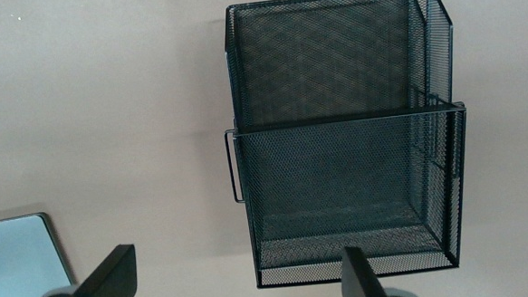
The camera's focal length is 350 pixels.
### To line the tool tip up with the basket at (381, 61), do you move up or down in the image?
up

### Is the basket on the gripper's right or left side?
right

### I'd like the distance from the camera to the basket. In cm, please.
49.7 cm

